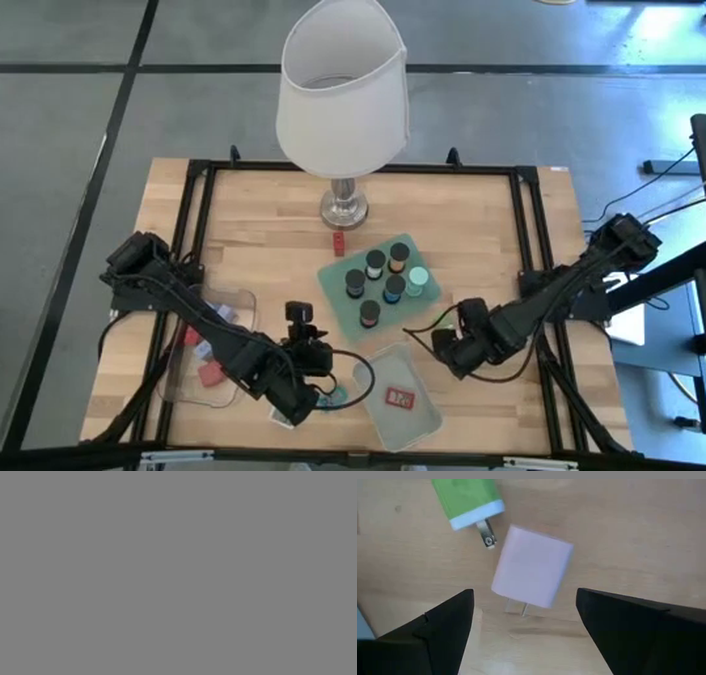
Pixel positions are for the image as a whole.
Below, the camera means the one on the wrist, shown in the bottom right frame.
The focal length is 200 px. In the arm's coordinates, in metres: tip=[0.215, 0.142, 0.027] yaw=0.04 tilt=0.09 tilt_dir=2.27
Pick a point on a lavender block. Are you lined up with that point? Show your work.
Lavender block: at (534, 573)
Where the gripper would land: (527, 588)
Gap right in the picture ~ 0.003 m
Gap up in the picture ~ 0.010 m
Picture right, in the arm's axes = (cos(yaw), sin(yaw)) = (cos(0.04), sin(0.04)) = (0.999, 0.040)
Picture up, in the arm's axes = (-sin(yaw), cos(yaw)) = (-0.040, 0.999)
Move = gap right * picture right + gap up * picture up = 0.003 * (0.999, 0.040) + 0.010 * (-0.040, 0.999) = (0.003, 0.010) m
Goal = tip + move = (0.215, 0.142) + (0.003, 0.010) = (0.218, 0.152) m
Length of the move = sqrt(0.003**2 + 0.010**2) = 0.010 m
Lined up (within 0.02 m)? 0.010 < 0.02, so yes
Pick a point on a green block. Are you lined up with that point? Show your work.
Green block: at (463, 488)
Where the gripper would land: (527, 588)
Gap right in the picture ~ -0.035 m
Gap up in the picture ~ 0.057 m
Picture right, in the arm's axes = (cos(yaw), sin(yaw)) = (cos(0.04), sin(0.04)) = (0.999, 0.040)
Picture up, in the arm's axes = (-sin(yaw), cos(yaw)) = (-0.040, 0.999)
Move = gap right * picture right + gap up * picture up = -0.035 * (0.999, 0.040) + 0.057 * (-0.040, 0.999) = (-0.037, 0.056) m
Goal = tip + move = (0.215, 0.142) + (-0.037, 0.056) = (0.178, 0.198) m
Length of the move = sqrt((-0.037)**2 + 0.056**2) = 0.067 m
Lined up (within 0.02 m)? 0.067 >= 0.02, so no
